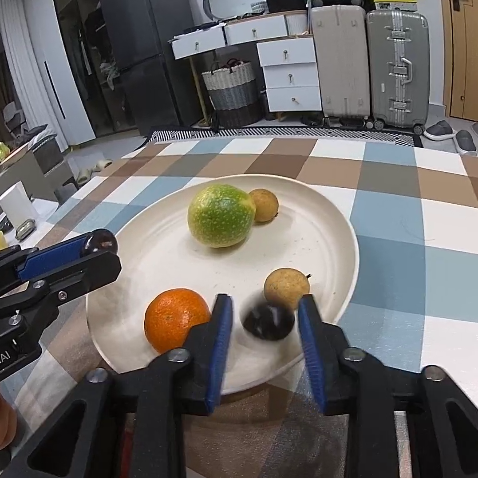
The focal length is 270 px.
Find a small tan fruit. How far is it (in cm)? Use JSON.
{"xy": [265, 199], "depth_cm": 21.7}
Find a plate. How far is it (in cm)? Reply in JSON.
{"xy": [312, 237], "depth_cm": 20.6}
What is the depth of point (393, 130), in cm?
139.4
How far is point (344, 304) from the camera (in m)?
0.133
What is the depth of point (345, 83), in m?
1.339
